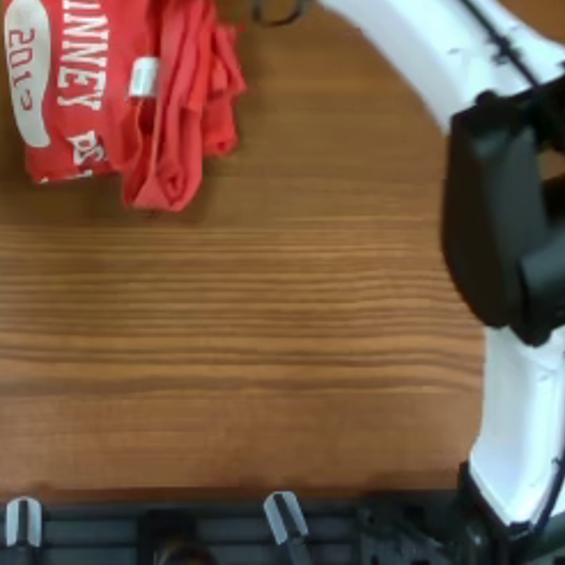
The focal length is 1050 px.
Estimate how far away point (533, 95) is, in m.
0.509
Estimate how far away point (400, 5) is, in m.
0.573
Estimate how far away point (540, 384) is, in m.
0.577
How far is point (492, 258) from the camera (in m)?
0.513
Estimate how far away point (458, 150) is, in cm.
50.7
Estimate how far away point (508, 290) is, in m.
0.512
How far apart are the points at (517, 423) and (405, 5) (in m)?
0.253
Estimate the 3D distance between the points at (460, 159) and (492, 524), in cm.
31.4
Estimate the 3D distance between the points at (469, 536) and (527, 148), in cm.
33.7
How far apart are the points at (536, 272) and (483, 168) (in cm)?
6.7
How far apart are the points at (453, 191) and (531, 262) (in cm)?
5.0
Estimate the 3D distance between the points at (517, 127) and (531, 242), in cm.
5.9
